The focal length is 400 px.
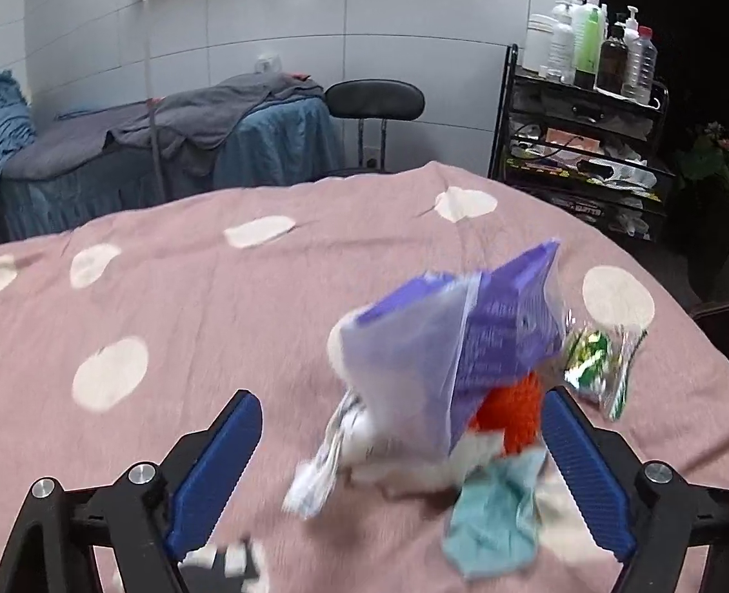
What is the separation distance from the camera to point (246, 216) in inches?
15.18

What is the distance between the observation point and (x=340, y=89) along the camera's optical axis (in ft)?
3.780

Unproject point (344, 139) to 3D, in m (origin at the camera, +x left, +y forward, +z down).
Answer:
(0.077, 1.297, -0.538)

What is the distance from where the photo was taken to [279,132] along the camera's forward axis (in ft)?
2.970

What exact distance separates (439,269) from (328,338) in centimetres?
10.3

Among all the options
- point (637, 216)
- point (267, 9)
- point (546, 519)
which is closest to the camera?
point (546, 519)

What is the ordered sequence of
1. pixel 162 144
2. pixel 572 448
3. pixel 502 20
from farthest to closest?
pixel 502 20 → pixel 162 144 → pixel 572 448

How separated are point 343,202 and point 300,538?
1.029 feet

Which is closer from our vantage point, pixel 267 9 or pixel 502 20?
pixel 502 20

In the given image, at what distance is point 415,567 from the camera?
0.133m

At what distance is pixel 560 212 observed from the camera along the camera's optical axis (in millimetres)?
376

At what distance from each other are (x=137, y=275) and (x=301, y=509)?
28.4 cm

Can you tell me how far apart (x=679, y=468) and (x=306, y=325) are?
0.250m

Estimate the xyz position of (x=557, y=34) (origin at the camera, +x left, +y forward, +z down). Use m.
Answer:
(-0.427, 0.679, -0.599)

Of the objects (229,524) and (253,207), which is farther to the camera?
(253,207)

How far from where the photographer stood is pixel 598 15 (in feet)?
2.057

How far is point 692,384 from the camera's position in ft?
0.628

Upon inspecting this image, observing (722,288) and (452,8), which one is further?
(722,288)

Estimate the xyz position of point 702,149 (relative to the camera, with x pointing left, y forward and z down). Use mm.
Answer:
(-1782, 1429, -783)

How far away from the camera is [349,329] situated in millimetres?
168

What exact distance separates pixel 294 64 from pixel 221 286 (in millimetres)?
1256

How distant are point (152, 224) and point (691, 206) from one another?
8.353ft

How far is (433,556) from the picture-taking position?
138 mm
